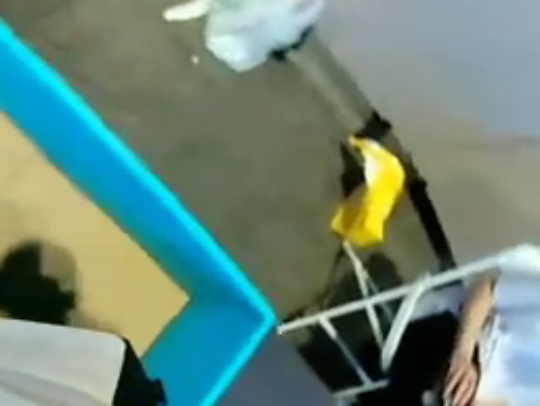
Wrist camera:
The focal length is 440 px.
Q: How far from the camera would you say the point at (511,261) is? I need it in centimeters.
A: 114.2 cm
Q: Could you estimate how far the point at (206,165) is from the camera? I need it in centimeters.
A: 137.0 cm
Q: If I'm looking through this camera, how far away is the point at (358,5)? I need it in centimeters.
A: 134.8 cm
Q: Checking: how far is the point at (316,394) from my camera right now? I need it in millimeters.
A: 559 mm
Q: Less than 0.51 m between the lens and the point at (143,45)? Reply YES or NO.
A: NO
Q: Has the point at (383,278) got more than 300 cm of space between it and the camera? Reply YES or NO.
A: NO
